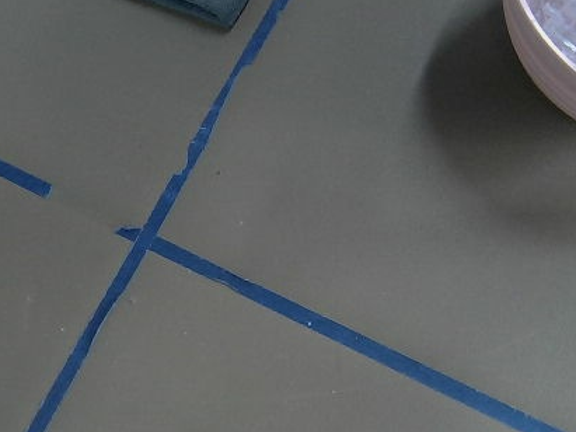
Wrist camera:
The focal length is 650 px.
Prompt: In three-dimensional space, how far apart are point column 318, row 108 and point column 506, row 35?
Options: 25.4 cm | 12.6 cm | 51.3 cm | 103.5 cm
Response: 12.6 cm

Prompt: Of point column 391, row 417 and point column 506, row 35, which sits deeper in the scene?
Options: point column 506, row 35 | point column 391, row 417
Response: point column 506, row 35

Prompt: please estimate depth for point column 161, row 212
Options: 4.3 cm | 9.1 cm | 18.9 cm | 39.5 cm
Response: 39.5 cm

